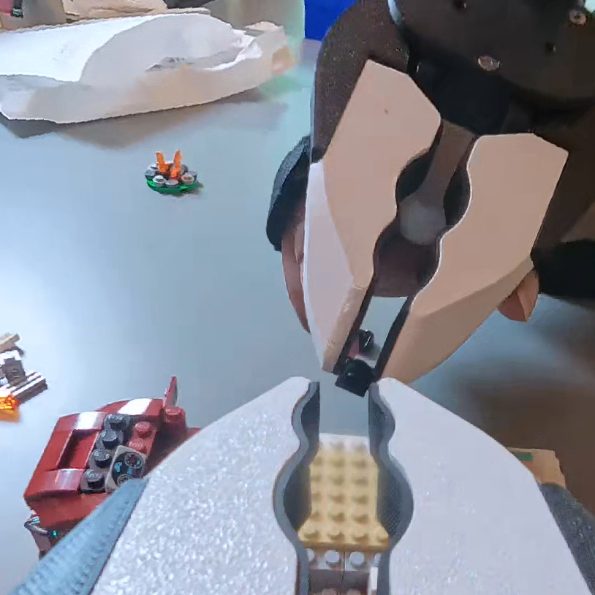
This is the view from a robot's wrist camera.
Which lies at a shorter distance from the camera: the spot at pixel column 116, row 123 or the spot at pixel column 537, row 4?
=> the spot at pixel column 537, row 4
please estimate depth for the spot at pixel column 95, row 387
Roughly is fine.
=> 0.26 metres
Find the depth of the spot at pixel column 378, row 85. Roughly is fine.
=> 0.18 metres
